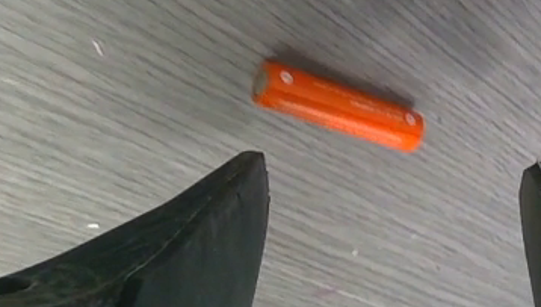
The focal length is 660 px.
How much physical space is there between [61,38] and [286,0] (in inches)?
1.79

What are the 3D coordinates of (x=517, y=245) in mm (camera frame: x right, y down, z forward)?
(86, 33, 220)

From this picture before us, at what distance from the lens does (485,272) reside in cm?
23.0

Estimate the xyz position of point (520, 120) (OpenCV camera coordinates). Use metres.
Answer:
(0.069, -0.009, 0.172)

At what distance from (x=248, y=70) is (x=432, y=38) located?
43 mm

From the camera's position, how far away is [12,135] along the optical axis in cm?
15.9

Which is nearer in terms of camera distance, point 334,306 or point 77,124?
point 77,124

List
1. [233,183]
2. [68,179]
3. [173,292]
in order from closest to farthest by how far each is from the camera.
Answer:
[173,292] < [233,183] < [68,179]

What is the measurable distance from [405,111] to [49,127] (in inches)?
3.24

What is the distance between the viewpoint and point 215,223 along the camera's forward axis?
4.29 inches

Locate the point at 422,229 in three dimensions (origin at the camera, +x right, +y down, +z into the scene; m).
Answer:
(0.048, 0.024, 0.205)

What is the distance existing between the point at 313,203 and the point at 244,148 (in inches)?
1.23

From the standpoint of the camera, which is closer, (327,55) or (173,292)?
(173,292)

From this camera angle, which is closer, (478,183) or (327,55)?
(327,55)

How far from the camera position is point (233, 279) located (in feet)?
0.40

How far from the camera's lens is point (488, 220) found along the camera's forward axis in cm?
20.6

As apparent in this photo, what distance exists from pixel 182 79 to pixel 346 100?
38 millimetres

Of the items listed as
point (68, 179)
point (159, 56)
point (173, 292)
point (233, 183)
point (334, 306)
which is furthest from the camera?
point (334, 306)

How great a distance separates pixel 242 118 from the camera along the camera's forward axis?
16.2 centimetres

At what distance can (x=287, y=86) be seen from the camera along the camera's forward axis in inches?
5.89

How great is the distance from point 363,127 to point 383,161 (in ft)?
0.08

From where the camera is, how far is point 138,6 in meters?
0.14

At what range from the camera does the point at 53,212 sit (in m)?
0.18
